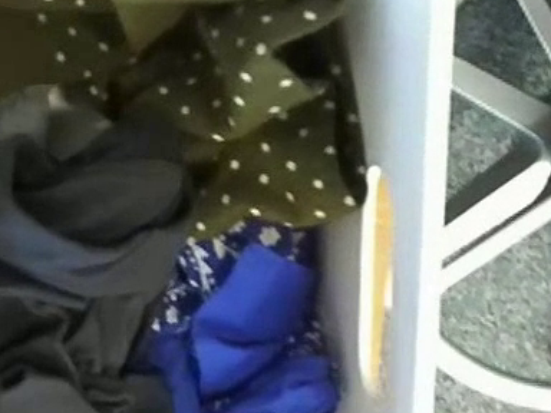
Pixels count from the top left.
[request] Estimate the distance between the camera and the dark grey garment at (x=53, y=260).
[reply] 14.8 in.
[request] Straight-line distance, the spot at (x=487, y=280) to the dark grey garment at (x=53, y=260)?
[reply] 37.2 in.
[request] In three-dimensional space, how far apart are the spot at (x=198, y=139) and the spot at (x=363, y=138)?
[reply] 2.5 in.
